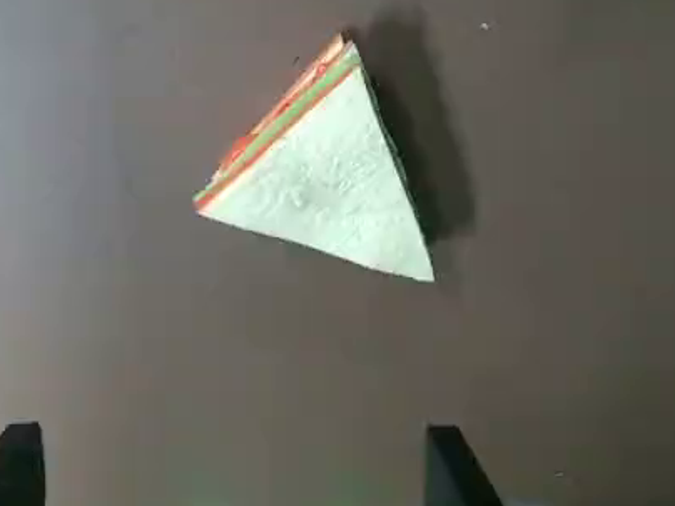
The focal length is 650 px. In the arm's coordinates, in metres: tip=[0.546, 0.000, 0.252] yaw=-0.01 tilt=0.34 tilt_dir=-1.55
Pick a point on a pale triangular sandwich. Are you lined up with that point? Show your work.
Pale triangular sandwich: pixel (311, 179)
Spot straight below the gripper: (255, 130)
Offset right in the image ≈ 0.030 m
Offset up in the image ≈ -0.021 m
Image right, in the arm's axes = (cos(yaw), sin(yaw)) = (cos(-0.01), sin(-0.01)) = (1.000, -0.010)
Image up, in the arm's axes = (-sin(yaw), cos(yaw)) = (0.010, 1.000)
Move = offset right × image right + offset up × image up = 0.030 × (1.000, -0.010) + (-0.021) × (0.010, 1.000) = (0.030, -0.021) m
New position = tip + move = (0.546, 0.000) + (0.030, -0.021) = (0.576, -0.021) m
Length of the move = √(0.030² + (-0.021)²) = 0.037 m
Lined up (within 0.02 m)? 0.037 ≥ 0.02, so no
